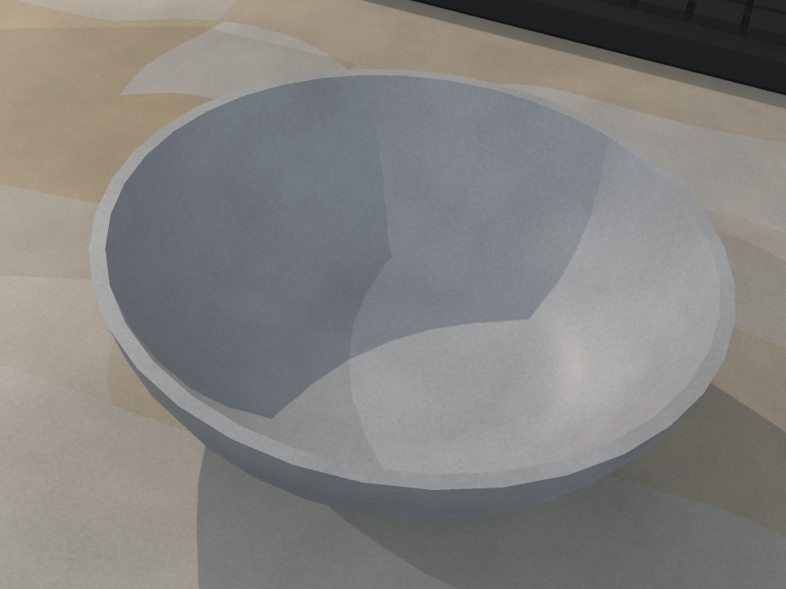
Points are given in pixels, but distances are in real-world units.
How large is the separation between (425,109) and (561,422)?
88 mm

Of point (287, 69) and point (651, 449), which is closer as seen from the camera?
point (651, 449)

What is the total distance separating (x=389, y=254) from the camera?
0.252 m

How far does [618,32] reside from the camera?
0.345 metres

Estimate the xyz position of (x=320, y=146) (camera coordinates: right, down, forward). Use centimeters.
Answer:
(-1.8, -3.7, 24.9)

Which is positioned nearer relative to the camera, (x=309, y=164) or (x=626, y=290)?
(x=626, y=290)

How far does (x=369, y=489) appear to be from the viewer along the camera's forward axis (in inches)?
6.20

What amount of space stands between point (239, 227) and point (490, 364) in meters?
0.067

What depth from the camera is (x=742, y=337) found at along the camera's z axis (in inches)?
9.77

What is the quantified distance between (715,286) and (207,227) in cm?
11.2

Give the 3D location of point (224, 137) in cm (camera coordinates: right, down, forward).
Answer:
(-3.9, -3.7, 23.4)

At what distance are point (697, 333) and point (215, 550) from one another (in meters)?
0.103

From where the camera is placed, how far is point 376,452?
206 millimetres

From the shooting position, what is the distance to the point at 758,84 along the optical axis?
1.110 ft

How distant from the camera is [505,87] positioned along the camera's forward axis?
0.811 ft

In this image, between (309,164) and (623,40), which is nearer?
(309,164)

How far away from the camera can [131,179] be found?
20.8 centimetres
